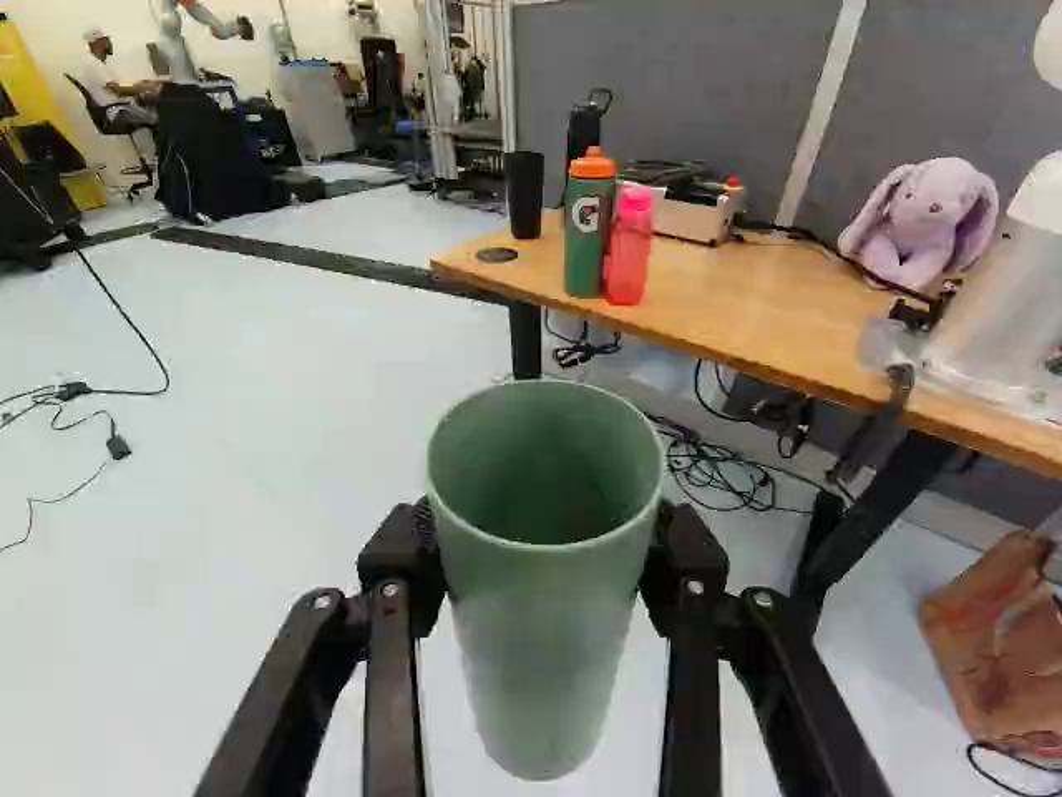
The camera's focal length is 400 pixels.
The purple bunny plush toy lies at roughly 61.5 centimetres from the camera.
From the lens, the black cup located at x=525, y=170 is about 76.9 centimetres away.
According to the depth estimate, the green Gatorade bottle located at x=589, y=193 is 55.7 centimetres from the camera.
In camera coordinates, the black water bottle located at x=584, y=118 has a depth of 79.3 centimetres.
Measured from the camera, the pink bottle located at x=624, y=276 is 61.1 centimetres away.
